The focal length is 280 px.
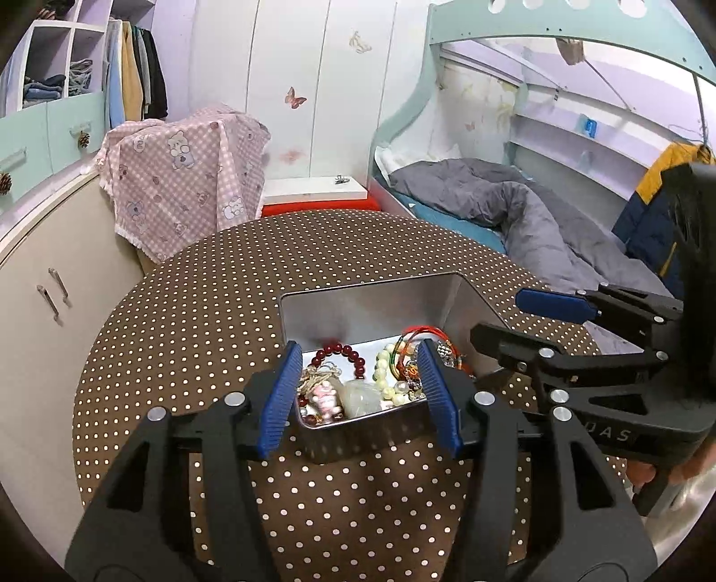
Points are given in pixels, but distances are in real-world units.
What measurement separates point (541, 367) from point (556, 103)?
83.18 inches

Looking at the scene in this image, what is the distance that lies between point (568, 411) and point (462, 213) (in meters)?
1.204

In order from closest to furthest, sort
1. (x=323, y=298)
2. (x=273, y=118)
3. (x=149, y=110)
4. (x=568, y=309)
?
(x=568, y=309) → (x=323, y=298) → (x=149, y=110) → (x=273, y=118)

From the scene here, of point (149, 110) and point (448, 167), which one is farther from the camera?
point (448, 167)

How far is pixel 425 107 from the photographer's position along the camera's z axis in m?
1.474

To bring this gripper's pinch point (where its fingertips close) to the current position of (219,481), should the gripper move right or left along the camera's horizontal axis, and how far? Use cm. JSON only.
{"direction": "left", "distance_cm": 3.1}

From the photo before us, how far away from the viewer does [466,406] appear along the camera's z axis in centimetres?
7.6

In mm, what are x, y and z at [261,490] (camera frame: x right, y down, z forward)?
(-59, 128, 122)

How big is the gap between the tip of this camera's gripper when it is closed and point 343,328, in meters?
0.078

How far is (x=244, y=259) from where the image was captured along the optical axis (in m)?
0.308

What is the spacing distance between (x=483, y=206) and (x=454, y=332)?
105.0 centimetres

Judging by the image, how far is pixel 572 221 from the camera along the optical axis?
100.5 cm

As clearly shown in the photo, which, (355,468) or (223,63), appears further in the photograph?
(223,63)

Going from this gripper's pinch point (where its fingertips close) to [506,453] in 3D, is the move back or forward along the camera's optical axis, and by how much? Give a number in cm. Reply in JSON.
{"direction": "back", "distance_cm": 7.9}

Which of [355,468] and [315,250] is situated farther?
[315,250]

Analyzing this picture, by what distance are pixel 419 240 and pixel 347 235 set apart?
3.97 inches

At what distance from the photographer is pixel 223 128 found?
2.254 feet

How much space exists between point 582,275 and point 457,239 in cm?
71.2

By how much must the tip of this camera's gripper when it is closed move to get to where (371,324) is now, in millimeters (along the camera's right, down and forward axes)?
(10, 2, 83)

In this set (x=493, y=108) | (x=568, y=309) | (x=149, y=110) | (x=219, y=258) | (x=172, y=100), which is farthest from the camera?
(x=493, y=108)

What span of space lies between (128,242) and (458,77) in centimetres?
201.9

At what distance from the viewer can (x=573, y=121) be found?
3.747 ft

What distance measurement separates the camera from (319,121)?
4.542ft

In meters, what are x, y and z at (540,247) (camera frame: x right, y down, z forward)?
(0.574, -0.095, 0.740)

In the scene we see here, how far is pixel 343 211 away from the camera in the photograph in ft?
1.401

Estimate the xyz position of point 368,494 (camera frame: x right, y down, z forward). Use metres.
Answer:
(0.006, 0.131, 0.129)

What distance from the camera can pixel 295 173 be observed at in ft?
5.025
